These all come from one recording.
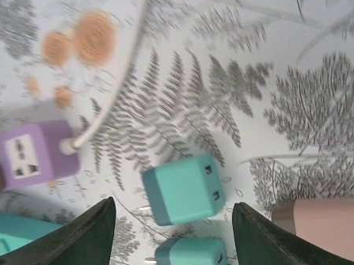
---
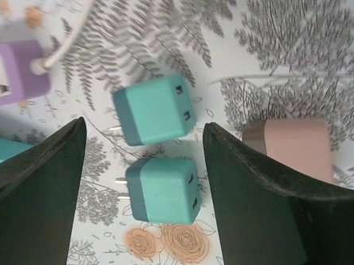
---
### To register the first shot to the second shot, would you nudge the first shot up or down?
Up.

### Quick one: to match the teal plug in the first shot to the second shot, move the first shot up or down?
Up.

